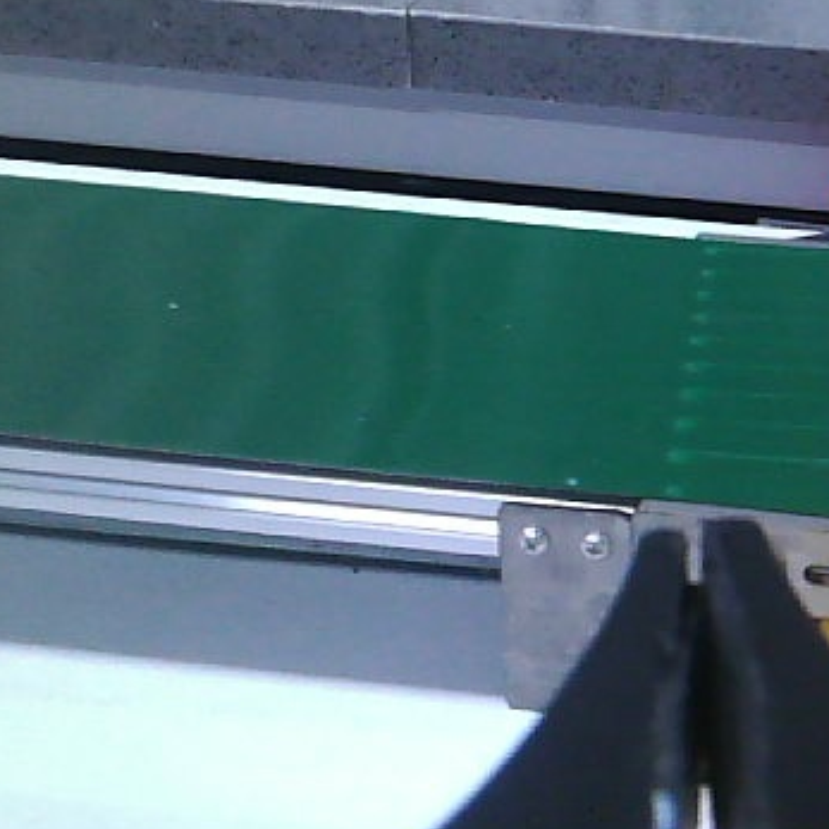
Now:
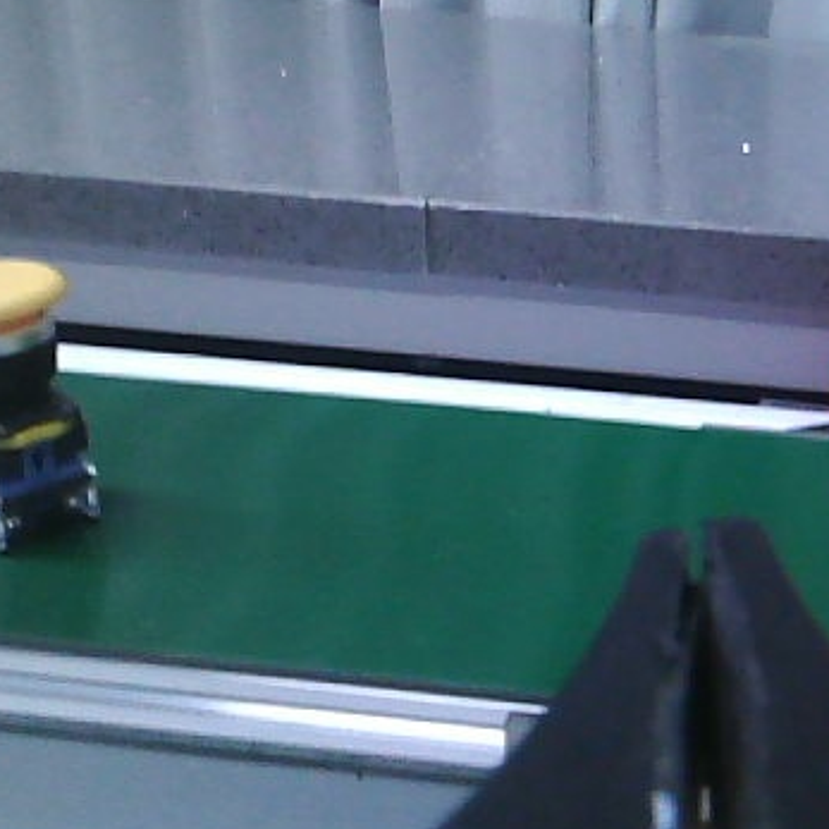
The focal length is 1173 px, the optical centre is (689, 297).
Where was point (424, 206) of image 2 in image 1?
[404, 16]
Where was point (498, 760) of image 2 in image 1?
[491, 549]
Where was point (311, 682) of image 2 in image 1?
[299, 472]
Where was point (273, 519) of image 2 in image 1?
[256, 320]
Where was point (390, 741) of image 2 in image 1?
[382, 531]
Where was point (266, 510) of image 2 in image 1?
[248, 311]
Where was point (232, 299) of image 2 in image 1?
[211, 117]
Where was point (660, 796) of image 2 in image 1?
on the gripper
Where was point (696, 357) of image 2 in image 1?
[692, 176]
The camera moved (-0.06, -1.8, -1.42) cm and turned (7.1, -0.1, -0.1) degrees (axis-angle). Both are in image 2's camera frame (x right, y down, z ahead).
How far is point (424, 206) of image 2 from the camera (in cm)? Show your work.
In image 1: (404, 16)
Lens distortion: small
Without the rotation = (404, 16) rotated by (-7.1, 0.1, 0.1) degrees = (413, 166)
Shift in y = 166 - 206 = -40 px
Pixels from centre = 166 - 297 = -131 px
Depth = (focal length × move down - pixels from centre × move ahead) / shift = (1173 × (-1.8) - (-131) × (-1.42)) / (-40) = (-2111.4 - 186.02) / (-40) = -2297.42 / (-40) = 57.4 cm
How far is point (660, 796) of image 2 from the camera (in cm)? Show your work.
In image 1: it moves with the camera, so can't triangulate
Estimated depth ≈ 7.0 cm
